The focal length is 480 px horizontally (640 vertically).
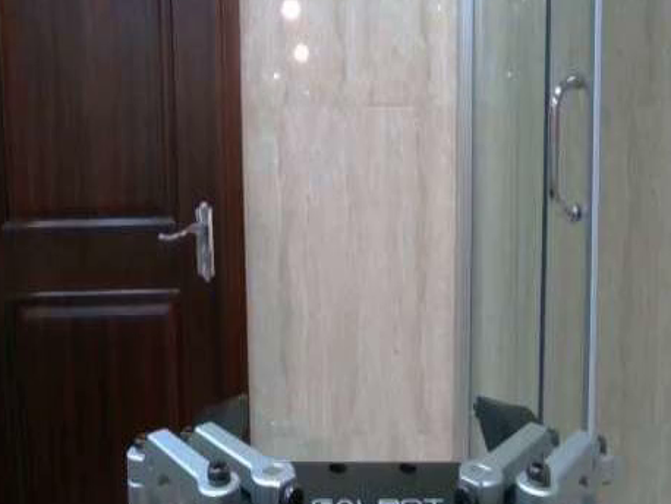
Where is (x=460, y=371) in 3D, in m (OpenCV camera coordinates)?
(0.310, 0.220, 1.164)

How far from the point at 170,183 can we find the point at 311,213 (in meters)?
0.381

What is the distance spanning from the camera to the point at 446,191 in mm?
1172

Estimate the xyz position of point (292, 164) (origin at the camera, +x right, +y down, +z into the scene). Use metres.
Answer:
(-0.102, -0.158, 1.148)

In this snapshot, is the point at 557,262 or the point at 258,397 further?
the point at 258,397

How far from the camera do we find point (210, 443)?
14.8 centimetres

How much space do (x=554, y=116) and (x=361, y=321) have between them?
600 millimetres

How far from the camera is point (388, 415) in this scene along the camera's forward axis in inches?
47.13

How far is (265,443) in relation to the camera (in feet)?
3.867

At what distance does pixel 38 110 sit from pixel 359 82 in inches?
32.17

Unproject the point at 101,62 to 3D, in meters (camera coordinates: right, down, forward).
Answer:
(-0.594, -0.363, 1.207)

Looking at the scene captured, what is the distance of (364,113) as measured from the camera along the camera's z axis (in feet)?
3.775

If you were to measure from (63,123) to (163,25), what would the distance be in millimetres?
317

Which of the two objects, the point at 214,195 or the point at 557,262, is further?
the point at 214,195

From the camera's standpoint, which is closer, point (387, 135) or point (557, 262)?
point (557, 262)

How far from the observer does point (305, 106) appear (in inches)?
44.95

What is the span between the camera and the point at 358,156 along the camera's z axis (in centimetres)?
115.6

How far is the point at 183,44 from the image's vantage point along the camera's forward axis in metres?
1.214

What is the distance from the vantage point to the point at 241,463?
0.451 feet

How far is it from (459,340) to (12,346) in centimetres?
115.2

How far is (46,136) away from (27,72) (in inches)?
5.04
